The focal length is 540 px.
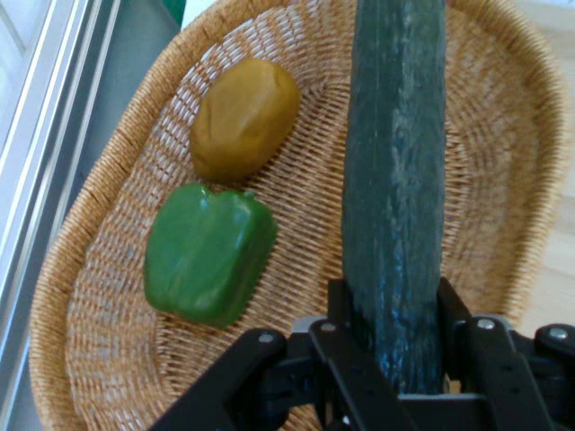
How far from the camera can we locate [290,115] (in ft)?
1.200

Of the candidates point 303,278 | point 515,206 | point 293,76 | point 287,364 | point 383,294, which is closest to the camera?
point 287,364

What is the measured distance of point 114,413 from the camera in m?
0.326

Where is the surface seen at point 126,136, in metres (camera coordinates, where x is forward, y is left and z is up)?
(0.355, 0.105, 0.051)

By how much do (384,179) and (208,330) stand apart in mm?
230

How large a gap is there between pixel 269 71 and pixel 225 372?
0.272 metres

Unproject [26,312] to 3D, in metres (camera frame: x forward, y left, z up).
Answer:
(0.402, 0.191, -0.071)

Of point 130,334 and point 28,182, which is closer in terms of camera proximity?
point 130,334

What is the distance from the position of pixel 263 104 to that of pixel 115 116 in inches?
8.88

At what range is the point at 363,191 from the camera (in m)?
0.161

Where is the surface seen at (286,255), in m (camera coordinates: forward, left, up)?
(0.359, 0.001, -0.027)

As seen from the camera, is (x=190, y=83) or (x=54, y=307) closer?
(x=54, y=307)

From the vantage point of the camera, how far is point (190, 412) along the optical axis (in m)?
0.104

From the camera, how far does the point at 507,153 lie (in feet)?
1.093

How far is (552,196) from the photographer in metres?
0.264

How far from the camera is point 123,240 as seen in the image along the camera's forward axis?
1.202ft

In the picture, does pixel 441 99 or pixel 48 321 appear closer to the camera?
pixel 441 99

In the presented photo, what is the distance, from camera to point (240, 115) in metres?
0.346

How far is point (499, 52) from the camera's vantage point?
0.324m

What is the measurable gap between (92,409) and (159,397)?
0.041m

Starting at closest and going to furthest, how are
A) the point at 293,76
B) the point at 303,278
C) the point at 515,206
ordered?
the point at 515,206, the point at 303,278, the point at 293,76

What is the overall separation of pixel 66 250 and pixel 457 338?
0.260 meters

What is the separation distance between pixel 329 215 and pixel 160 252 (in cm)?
11.4
